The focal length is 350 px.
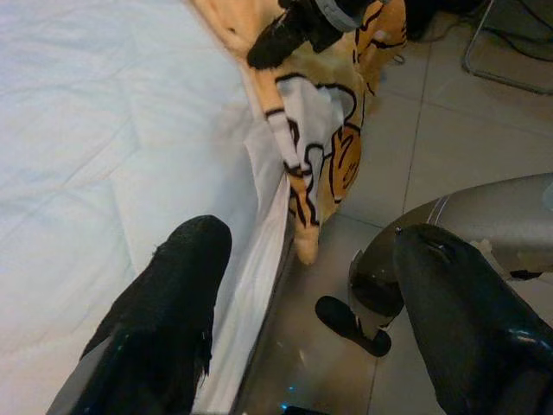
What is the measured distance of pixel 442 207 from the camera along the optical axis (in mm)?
364

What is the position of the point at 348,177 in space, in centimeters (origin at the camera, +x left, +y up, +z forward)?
(-10.2, 4.6, 51.5)

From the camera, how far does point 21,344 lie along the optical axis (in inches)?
7.47

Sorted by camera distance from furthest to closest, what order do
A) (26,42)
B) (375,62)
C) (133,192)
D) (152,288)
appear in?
(375,62)
(26,42)
(133,192)
(152,288)

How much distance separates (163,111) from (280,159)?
105 mm

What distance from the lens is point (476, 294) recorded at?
6.6 centimetres

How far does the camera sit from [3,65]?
11.46 inches

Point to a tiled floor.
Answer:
[449, 113]

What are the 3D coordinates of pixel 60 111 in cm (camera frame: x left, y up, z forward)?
(17.2, 7.7, 27.3)

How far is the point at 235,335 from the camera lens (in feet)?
0.838

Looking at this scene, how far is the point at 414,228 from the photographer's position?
9.3cm

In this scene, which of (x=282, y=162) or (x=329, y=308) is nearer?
(x=282, y=162)

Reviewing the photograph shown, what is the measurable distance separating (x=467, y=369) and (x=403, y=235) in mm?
41

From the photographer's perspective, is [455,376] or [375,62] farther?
[375,62]

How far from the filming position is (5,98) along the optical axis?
27.4 cm

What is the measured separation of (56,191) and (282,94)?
19.8 centimetres

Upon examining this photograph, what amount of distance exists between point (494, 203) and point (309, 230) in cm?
17.1

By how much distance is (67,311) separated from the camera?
0.661 feet
